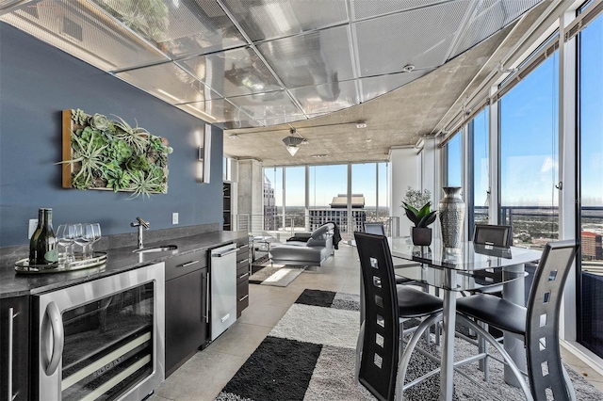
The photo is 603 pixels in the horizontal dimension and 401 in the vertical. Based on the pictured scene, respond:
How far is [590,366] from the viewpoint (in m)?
1.96

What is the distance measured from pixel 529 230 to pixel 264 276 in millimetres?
3731

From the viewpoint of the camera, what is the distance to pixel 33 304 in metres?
1.08

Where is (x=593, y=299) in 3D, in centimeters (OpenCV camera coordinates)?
(229, 78, 202)

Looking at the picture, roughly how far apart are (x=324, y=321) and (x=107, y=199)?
2370 mm

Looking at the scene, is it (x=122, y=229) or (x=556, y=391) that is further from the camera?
(x=122, y=229)

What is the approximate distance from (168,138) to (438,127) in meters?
5.07

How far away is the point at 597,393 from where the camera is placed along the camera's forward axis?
5.54 ft

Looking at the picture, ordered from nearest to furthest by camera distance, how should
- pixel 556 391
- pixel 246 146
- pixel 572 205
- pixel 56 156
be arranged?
pixel 556 391
pixel 56 156
pixel 572 205
pixel 246 146

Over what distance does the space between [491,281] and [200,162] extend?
3.11 metres

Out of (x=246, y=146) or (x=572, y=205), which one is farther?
(x=246, y=146)

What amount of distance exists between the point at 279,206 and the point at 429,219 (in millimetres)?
8296

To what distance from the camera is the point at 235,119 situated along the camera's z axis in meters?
3.40

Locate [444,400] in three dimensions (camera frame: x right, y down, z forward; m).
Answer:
(0.78, 1.09, 1.40)

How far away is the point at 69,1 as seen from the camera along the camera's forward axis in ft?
4.75

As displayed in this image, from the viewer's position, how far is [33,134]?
1.64 m

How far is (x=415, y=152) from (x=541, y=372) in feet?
20.7

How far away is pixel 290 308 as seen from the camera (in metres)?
3.13

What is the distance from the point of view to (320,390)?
1.75m

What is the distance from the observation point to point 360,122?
493 centimetres

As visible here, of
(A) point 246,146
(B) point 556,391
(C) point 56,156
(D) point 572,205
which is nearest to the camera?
(B) point 556,391

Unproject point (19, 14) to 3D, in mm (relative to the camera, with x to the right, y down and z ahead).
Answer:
(-1622, -1070, 1479)
